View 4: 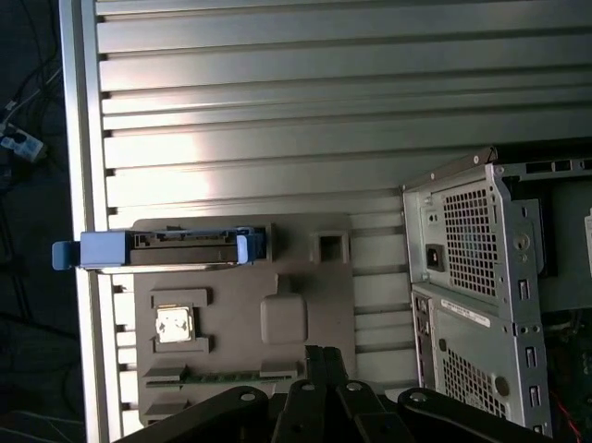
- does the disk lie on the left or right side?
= left
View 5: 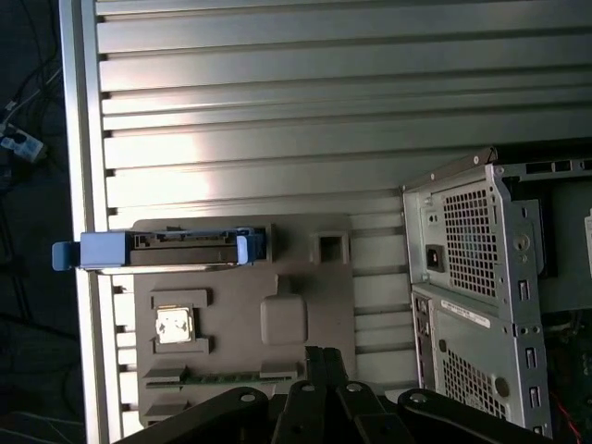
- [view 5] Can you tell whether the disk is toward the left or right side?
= left
